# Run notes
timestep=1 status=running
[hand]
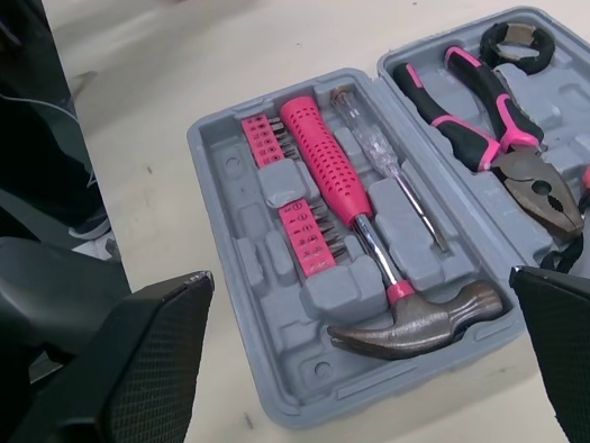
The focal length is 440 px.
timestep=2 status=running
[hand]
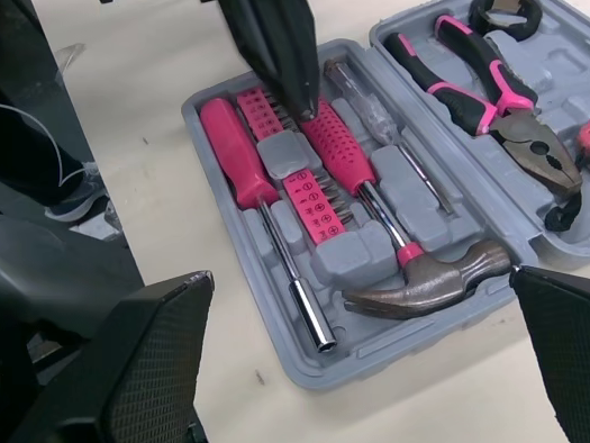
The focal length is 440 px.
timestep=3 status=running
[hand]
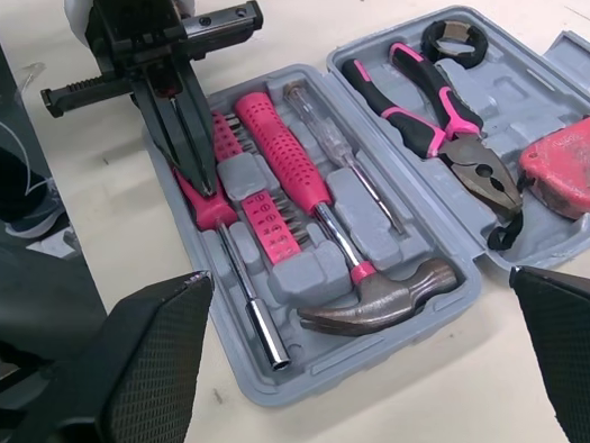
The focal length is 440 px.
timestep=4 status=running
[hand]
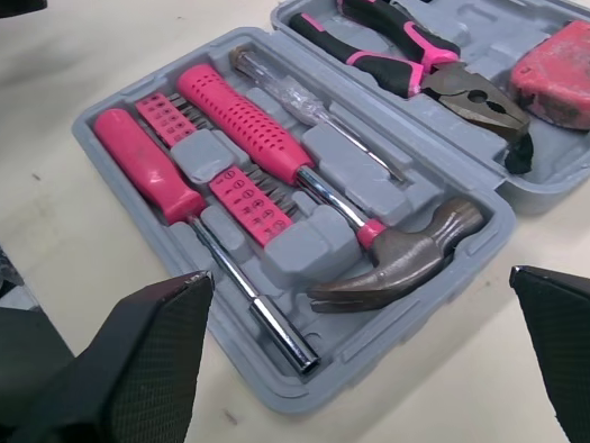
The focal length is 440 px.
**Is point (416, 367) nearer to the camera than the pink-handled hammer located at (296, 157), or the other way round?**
point (416, 367)

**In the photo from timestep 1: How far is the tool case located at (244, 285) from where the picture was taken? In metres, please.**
0.213 m

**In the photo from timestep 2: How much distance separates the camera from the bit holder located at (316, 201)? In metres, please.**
0.227 m

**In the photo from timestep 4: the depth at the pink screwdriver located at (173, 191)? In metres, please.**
0.203 m

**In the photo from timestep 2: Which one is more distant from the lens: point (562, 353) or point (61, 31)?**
point (61, 31)

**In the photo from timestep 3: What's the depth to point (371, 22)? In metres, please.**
0.352 m

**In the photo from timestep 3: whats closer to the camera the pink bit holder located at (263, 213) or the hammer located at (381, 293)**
the hammer

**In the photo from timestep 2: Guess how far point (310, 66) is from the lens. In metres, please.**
0.192 m

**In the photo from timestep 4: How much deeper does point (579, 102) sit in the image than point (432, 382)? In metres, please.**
0.046 m

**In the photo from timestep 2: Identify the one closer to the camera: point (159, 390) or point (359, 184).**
point (159, 390)

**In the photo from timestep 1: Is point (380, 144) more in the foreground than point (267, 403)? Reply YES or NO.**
NO

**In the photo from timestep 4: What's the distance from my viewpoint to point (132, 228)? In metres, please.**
0.216 m

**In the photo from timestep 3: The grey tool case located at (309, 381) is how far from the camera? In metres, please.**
0.184 m

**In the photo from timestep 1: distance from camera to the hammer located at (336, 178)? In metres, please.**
0.241 m

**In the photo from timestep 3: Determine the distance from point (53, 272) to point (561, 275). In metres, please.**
0.394 m

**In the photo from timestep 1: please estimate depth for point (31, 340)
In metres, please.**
0.349 m

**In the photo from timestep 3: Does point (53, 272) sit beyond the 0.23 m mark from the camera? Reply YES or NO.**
YES

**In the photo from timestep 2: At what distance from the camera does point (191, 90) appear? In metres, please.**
0.317 m

